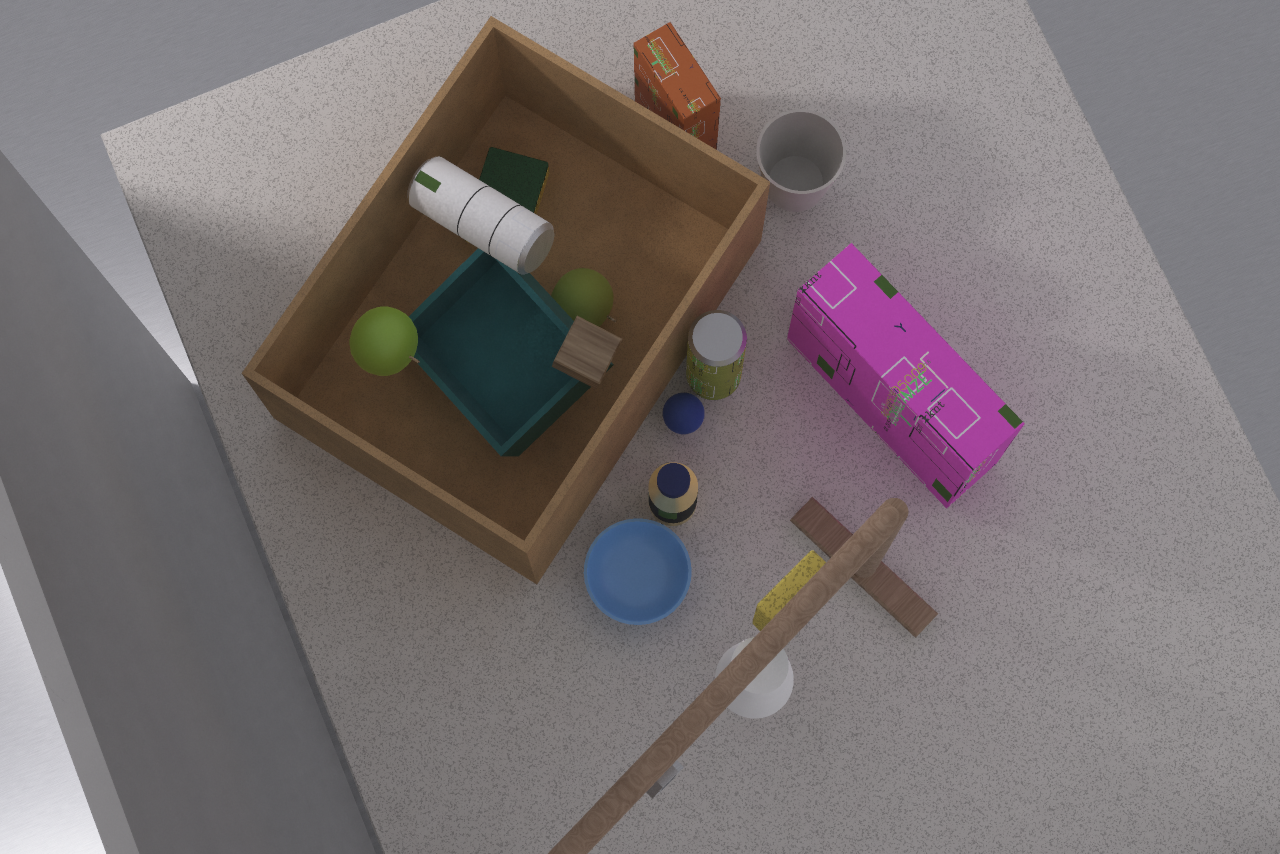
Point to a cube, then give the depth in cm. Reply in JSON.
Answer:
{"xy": [586, 352], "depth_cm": 195.7}

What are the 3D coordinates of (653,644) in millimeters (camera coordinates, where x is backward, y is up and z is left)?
(-2058, -203, -13)

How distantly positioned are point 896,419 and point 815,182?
0.28m

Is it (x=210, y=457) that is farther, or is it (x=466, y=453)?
(x=210, y=457)

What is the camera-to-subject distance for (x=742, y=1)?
2.21 meters

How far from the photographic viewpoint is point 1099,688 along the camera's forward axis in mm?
2046

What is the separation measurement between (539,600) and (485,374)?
21.9 centimetres

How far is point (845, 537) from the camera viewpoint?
6.785 feet

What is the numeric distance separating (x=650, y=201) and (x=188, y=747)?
706mm

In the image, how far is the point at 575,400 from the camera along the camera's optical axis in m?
2.07

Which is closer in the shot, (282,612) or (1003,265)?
(1003,265)

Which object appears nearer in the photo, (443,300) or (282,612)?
(443,300)

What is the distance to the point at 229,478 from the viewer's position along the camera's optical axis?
118.10 inches

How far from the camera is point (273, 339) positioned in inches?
76.82

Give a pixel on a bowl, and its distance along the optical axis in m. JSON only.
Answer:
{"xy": [637, 571], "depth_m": 2.070}

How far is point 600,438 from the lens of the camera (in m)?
1.93

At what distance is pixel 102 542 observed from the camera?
5.907 feet

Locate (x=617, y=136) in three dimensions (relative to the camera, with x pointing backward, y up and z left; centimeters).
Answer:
(-209.1, 27.5, 2.1)

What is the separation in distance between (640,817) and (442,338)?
486 mm
